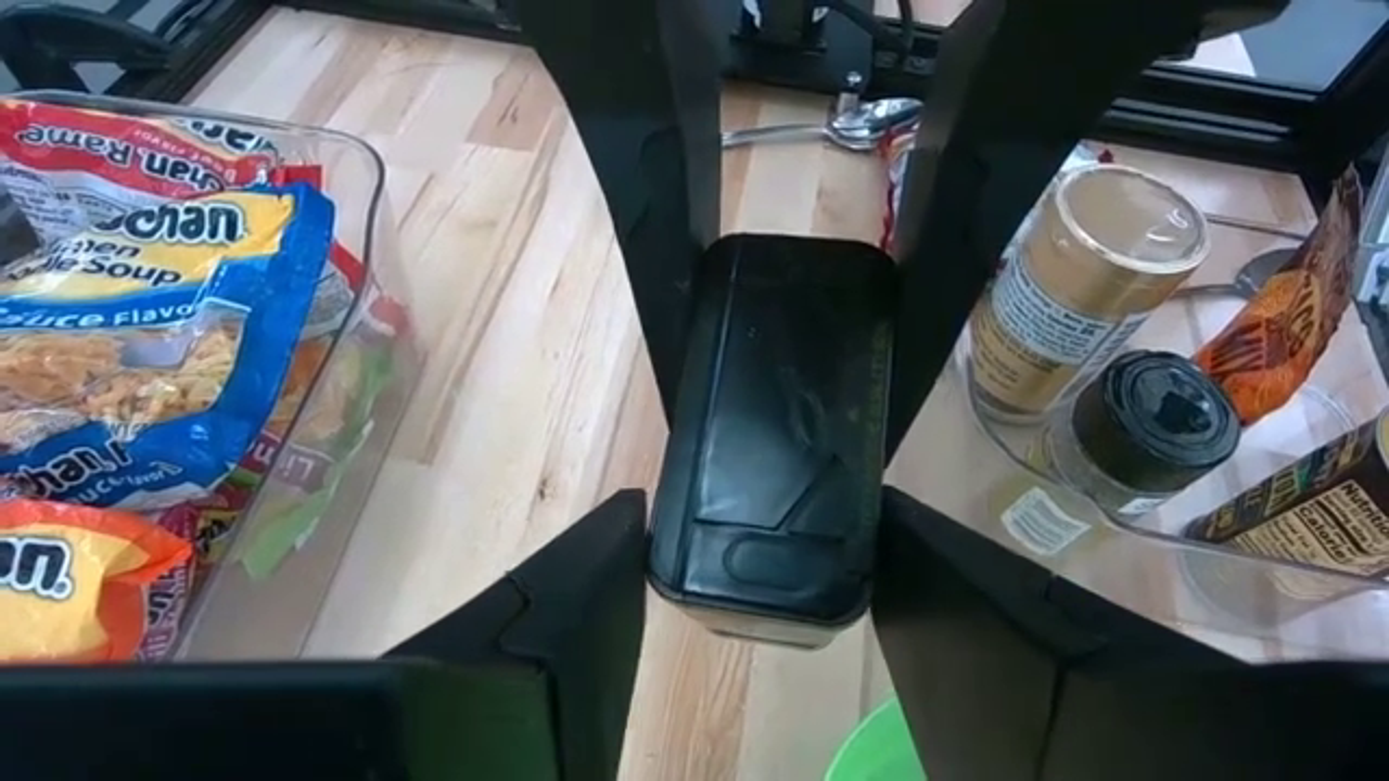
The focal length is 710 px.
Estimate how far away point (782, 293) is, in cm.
10.5
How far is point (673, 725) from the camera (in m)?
0.265
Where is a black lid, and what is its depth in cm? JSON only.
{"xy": [773, 424], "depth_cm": 9.9}
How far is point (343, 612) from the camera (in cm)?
27.9
